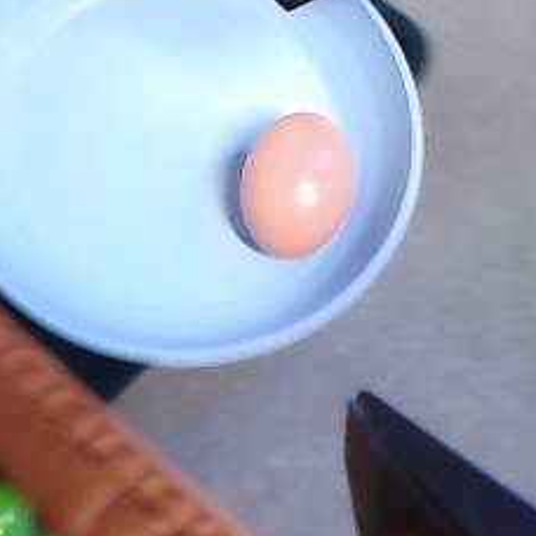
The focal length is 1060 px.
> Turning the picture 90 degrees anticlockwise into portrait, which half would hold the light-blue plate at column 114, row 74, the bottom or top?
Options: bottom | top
bottom
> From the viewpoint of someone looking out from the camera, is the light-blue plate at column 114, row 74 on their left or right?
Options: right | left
left
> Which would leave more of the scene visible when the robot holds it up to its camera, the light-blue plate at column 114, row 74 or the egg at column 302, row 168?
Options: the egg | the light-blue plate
the egg
